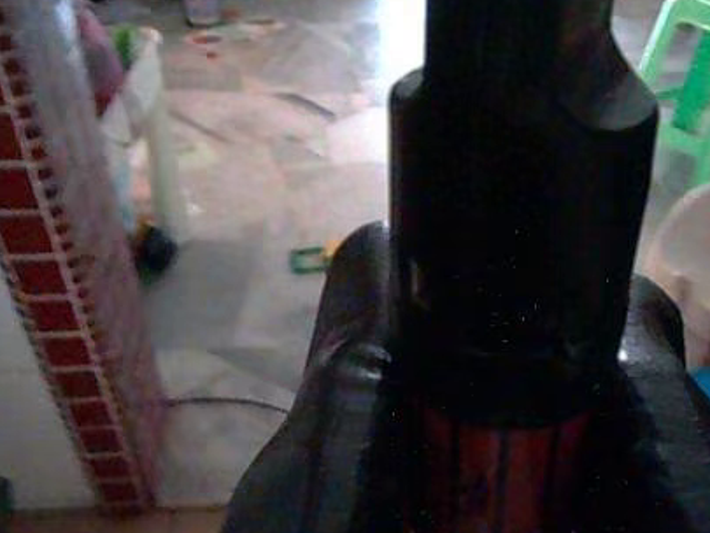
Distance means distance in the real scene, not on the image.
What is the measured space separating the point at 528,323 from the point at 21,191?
0.70 meters

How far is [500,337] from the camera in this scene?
0.06 meters

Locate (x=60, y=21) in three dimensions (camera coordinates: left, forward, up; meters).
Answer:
(0.280, 0.735, 0.235)

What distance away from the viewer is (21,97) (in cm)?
64.0

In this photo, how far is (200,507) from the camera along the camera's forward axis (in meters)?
0.99

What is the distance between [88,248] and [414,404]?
765mm

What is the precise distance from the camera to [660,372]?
0.07m

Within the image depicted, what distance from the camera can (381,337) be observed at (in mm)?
75

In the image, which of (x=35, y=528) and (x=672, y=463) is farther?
(x=35, y=528)

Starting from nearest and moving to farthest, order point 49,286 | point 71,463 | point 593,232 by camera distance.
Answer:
point 593,232, point 49,286, point 71,463

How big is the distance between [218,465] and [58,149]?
1.725 ft

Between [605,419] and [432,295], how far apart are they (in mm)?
22

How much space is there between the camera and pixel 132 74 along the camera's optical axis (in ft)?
3.74

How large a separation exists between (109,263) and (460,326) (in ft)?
2.78

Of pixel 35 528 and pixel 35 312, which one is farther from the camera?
pixel 35 528

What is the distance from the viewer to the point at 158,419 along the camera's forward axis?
1.06 meters

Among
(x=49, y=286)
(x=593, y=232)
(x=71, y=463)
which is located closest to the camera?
(x=593, y=232)

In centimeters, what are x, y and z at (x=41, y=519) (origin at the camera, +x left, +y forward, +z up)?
(41.3, 98.8, -33.7)

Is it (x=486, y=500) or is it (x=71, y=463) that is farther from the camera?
(x=71, y=463)

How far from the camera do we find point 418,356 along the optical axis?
0.07m

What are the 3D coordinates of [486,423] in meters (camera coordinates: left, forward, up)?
(-0.013, 0.068, -0.015)

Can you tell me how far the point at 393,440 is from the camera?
64 millimetres
